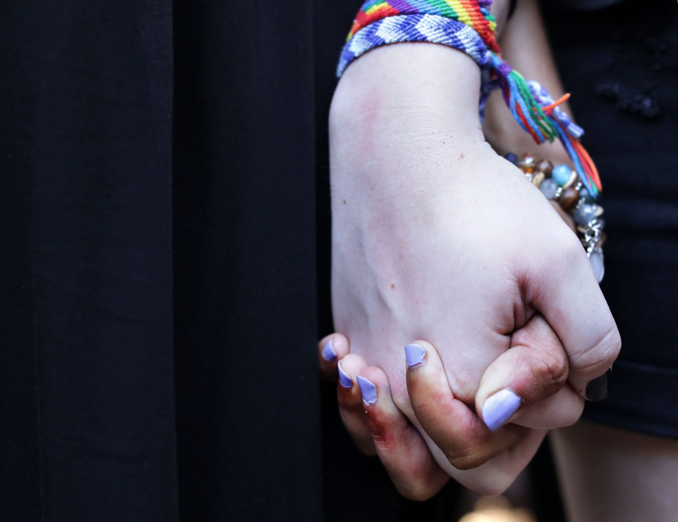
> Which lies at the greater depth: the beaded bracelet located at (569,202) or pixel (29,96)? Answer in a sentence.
The beaded bracelet located at (569,202) is further.
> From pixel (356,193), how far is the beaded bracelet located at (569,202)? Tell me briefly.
roughly 8.7 cm
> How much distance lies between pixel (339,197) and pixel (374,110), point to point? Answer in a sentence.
My estimate is 3.4 cm.
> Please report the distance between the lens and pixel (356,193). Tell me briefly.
23.5 cm, roughly.
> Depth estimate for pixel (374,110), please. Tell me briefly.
22.6 cm.
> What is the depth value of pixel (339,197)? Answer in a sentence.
Pixel (339,197) sits about 24.5 cm away.
